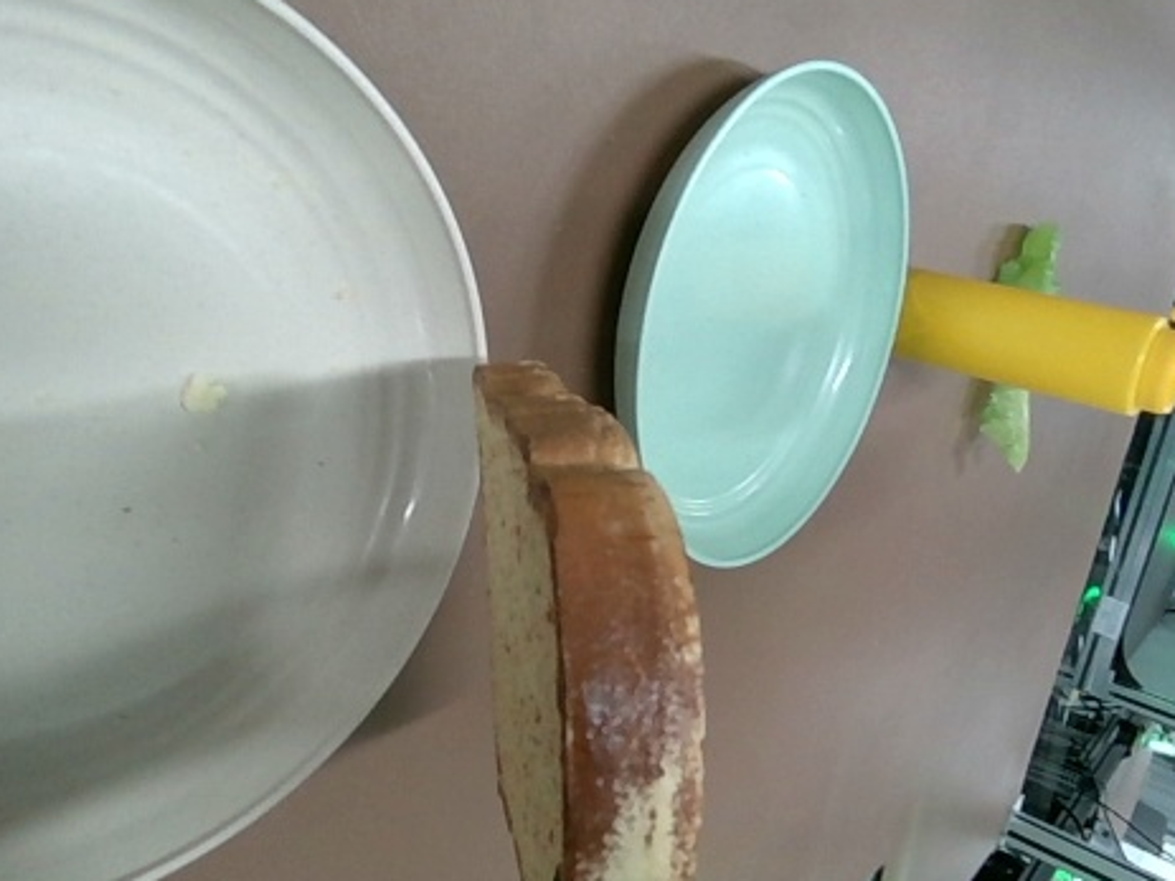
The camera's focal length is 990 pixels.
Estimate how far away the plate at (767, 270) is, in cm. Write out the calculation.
Real size ≈ 19.2 cm
Edges: (697, 559), (822, 61)
Size in the image = sqrt((822 - 697)^2 + (559 - 61)^2) = 513 px
Depth = focal length * real size / size in the image = 990 * 19.2 / 513 = 37.1 cm
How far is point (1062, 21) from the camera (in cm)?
60.5
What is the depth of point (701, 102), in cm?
34.6
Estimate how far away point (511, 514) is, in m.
0.162
